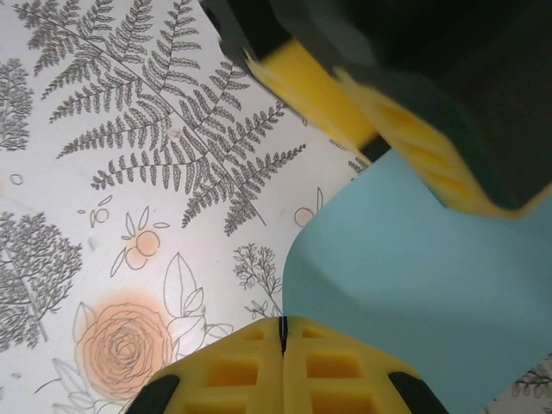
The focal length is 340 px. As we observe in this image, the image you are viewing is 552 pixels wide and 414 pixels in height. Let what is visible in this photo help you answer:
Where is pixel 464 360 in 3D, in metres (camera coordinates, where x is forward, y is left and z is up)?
(0.118, -0.066, -0.055)

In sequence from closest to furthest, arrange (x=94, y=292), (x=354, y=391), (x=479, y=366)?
(x=354, y=391) < (x=479, y=366) < (x=94, y=292)

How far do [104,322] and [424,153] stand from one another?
13.8cm

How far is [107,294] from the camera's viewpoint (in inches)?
5.53

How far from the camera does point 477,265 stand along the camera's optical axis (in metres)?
0.119

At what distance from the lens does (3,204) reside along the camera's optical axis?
150 millimetres

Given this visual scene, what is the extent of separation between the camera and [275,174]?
14.2 cm

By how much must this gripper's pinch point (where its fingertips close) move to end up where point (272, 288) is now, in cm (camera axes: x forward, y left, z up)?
(4.2, 0.3, 0.3)

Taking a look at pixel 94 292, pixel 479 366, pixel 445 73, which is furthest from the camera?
pixel 94 292

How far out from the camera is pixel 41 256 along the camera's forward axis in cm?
14.5

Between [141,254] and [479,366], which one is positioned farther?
[141,254]

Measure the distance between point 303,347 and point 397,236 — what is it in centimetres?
6.1

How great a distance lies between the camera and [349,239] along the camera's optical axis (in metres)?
0.117

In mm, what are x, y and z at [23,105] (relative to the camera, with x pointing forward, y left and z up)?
(157, 120, 48)

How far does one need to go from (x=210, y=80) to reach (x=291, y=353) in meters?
0.123

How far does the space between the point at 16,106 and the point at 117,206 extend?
72mm

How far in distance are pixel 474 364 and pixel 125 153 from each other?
6.39 inches

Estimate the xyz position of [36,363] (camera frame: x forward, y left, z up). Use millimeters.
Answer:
(139, 101, -65)

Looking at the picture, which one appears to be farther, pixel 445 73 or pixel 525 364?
pixel 525 364

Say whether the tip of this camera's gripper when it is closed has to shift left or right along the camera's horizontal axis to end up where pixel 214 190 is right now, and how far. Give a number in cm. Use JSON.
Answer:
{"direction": "left", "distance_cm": 2.8}

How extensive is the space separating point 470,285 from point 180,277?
111mm

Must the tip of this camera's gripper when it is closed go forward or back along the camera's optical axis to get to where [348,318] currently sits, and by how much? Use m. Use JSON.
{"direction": "forward", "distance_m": 0.025}

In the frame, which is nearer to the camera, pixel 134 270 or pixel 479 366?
pixel 479 366

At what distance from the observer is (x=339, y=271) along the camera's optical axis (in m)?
0.119

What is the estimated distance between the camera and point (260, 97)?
0.486 feet

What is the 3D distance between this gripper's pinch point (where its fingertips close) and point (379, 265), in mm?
45

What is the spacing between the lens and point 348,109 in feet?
0.313
